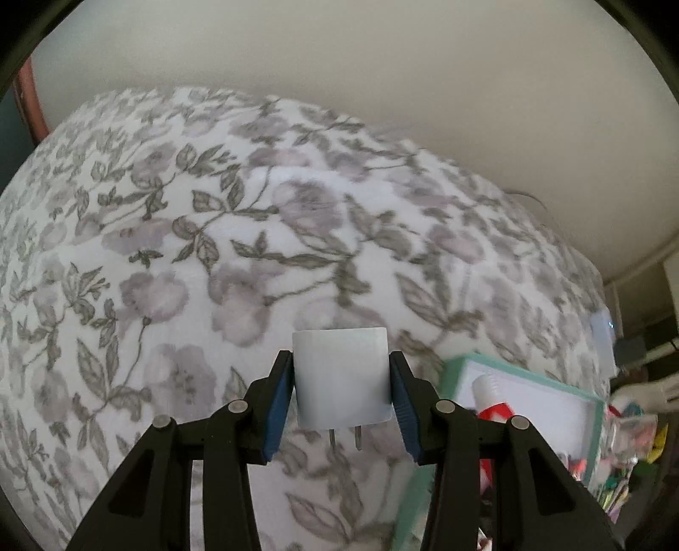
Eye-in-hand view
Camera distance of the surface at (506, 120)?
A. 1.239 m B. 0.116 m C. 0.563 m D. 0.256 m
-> D.
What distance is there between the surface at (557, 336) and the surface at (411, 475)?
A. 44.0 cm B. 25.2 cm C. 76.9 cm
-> B.
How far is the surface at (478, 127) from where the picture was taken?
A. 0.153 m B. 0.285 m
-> B.
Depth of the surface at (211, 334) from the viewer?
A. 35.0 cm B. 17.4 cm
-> B.
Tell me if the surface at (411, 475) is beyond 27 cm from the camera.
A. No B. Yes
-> A.
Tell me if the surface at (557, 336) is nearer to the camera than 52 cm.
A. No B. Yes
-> B.
